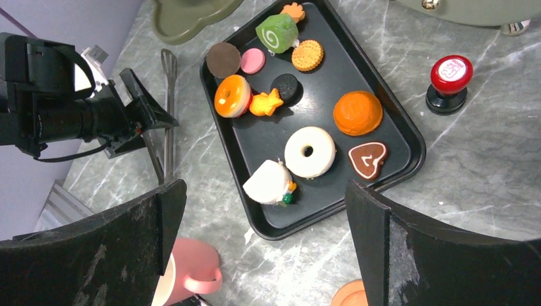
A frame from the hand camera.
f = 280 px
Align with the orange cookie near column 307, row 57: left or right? right
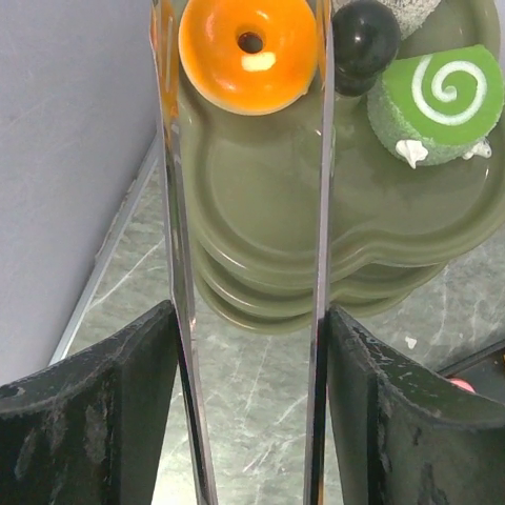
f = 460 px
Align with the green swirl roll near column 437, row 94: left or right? right
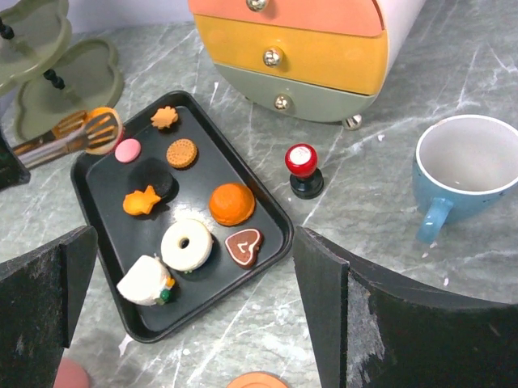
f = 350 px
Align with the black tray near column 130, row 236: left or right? left
